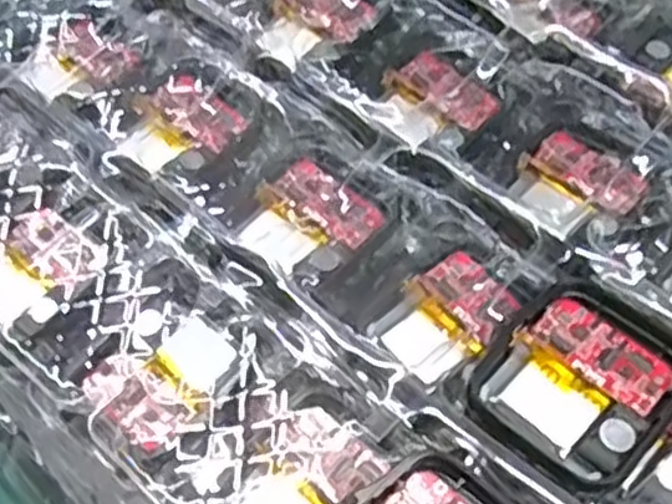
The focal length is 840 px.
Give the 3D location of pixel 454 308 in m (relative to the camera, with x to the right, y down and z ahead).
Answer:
(0.029, 0.014, 0.207)

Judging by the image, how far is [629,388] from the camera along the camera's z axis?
0.183 metres

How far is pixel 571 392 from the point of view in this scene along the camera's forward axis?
184 millimetres

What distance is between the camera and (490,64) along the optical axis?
0.787ft

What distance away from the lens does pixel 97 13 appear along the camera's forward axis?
0.264 metres

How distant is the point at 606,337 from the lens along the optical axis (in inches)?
7.49

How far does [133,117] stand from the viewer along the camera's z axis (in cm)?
23.8

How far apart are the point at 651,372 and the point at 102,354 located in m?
0.125

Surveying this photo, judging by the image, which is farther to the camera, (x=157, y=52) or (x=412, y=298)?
(x=157, y=52)

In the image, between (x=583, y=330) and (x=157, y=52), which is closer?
(x=583, y=330)

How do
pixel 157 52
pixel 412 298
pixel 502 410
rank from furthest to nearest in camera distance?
1. pixel 157 52
2. pixel 412 298
3. pixel 502 410

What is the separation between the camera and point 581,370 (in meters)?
0.185

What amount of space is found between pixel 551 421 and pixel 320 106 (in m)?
0.109

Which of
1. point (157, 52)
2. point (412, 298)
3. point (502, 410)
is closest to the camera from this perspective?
point (502, 410)

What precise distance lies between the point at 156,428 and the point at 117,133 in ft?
0.281

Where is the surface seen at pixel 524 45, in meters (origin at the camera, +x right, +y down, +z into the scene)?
(0.052, -0.057, 0.239)

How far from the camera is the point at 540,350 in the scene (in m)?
0.188

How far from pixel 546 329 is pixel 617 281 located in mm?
22

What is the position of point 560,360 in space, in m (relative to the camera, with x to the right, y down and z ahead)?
(0.050, 0.024, 0.187)

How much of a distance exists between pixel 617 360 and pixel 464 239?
0.049m

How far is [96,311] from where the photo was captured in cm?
20.1
